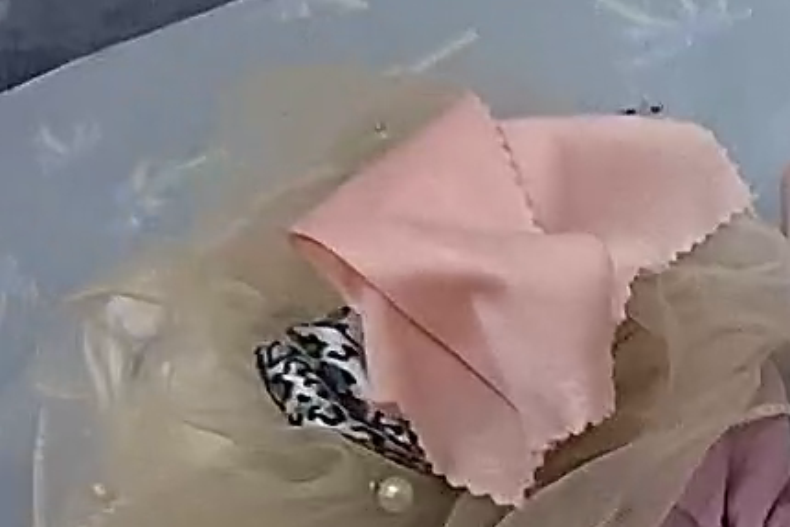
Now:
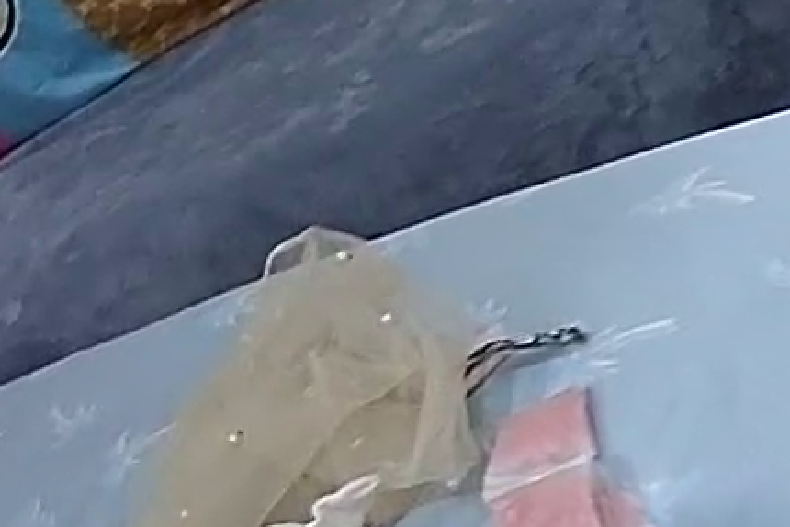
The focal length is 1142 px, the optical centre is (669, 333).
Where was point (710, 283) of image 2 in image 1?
out of view
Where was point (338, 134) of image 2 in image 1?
out of view
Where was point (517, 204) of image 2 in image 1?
out of view
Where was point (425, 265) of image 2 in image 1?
out of view
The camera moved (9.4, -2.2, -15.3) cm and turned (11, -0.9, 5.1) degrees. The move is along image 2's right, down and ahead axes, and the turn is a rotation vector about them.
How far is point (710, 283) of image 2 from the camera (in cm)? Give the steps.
In image 1: out of view, so can't triangulate
Depth: about 45.8 cm
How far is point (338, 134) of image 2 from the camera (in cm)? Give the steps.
In image 1: out of view, so can't triangulate
Depth: about 73.3 cm
